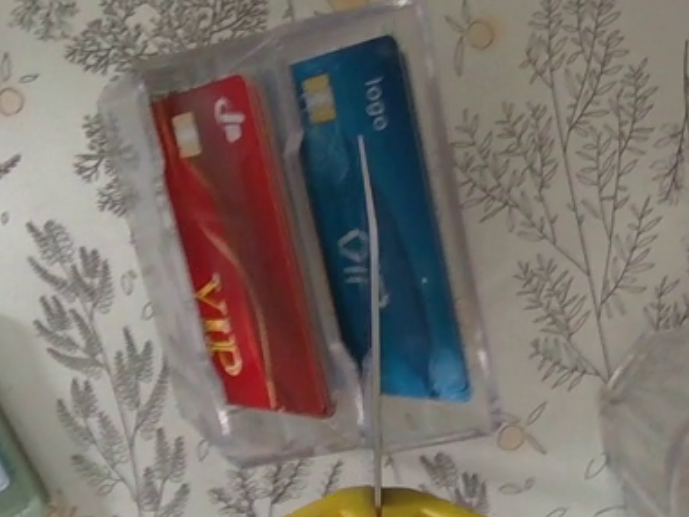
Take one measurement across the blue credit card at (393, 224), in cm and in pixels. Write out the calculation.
Physical span ≈ 2.9 cm
Edge pixels: (319, 240), (434, 216)
Apparent span = √((434 - 319)² + (240 - 216)²) = 117 px
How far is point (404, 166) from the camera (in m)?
0.16
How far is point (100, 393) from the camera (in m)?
0.22
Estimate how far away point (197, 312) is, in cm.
19.9
